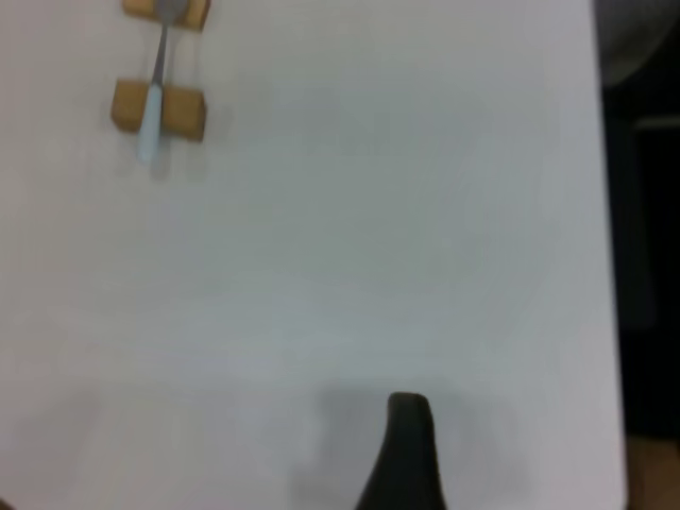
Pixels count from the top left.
I'd like the distance from the camera to the spoon at pixel x=155, y=86. Reply in plain English.

Maybe 46.3 cm.

I'd like the distance from the camera to the spot at x=294, y=163. Reply in plain English.

Maybe 49.0 cm.

I'd like the distance from the camera to the spot at x=587, y=251. Reply in plain English.

Maybe 49.1 cm.

I'd like the distance from the camera to the spot at x=482, y=253. Reply in plain English.

Maybe 48.3 cm.

I'd like the distance from the camera to the spot at x=604, y=207. Reply in plain English.

Maybe 50.2 cm.

I'd like the distance from the camera to the spot at x=286, y=215. Reply in plain English.

Maybe 47.9 cm.

